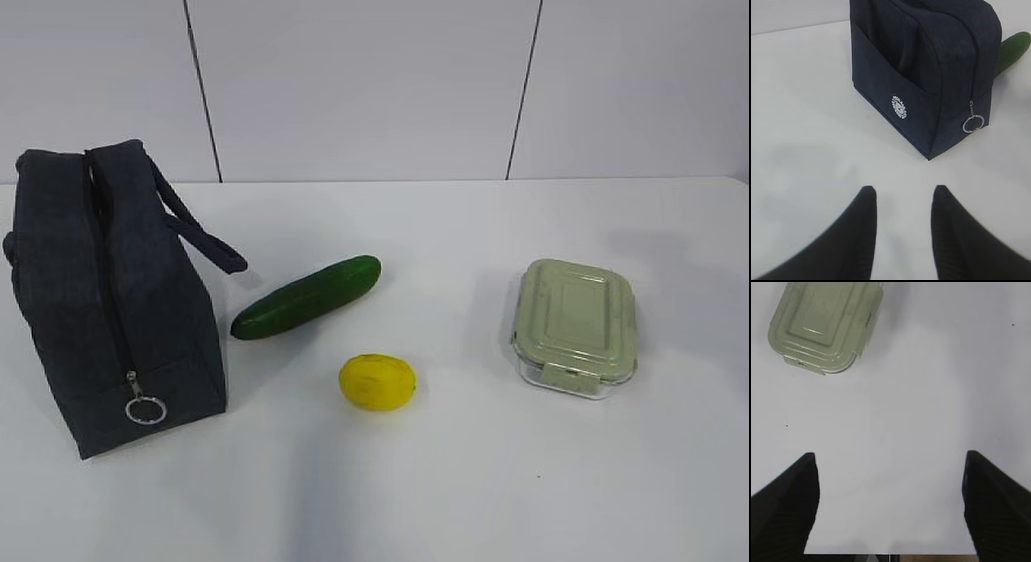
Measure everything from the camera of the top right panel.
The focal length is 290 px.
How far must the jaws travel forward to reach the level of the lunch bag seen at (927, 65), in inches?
around 6.2 inches
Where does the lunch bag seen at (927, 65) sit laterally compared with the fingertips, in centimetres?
2.2 centimetres right
